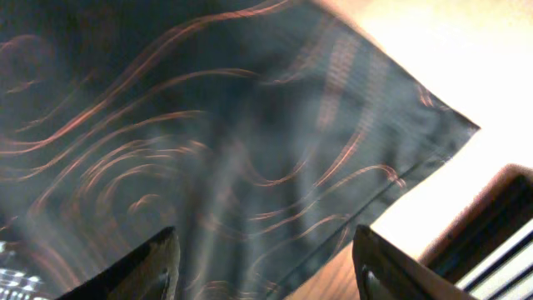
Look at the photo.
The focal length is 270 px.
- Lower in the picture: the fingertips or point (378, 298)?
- Point (378, 298).
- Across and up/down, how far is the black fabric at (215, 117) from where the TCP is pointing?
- Left 23 millimeters, then up 31 millimeters.
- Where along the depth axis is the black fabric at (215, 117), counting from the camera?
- Roughly 127 millimeters.
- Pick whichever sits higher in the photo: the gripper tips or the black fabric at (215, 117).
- The black fabric at (215, 117).
